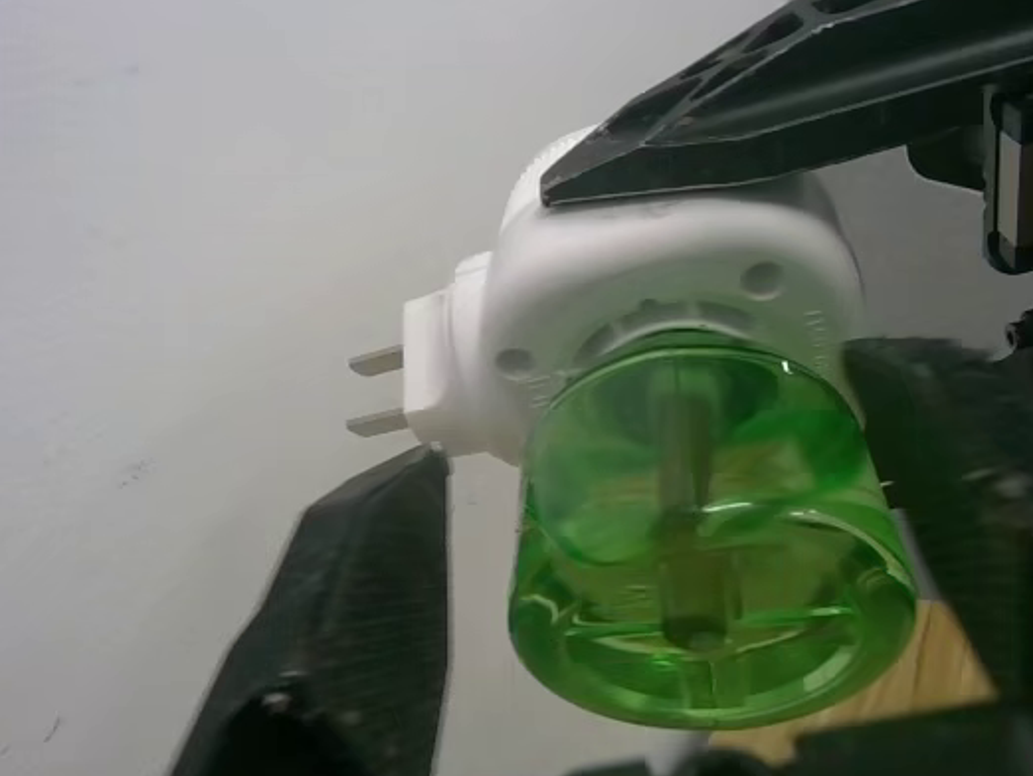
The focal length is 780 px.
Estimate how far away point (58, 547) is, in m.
0.176
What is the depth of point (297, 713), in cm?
6.4
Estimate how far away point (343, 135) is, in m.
0.240
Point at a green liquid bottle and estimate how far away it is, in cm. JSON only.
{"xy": [711, 577], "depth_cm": 9.7}
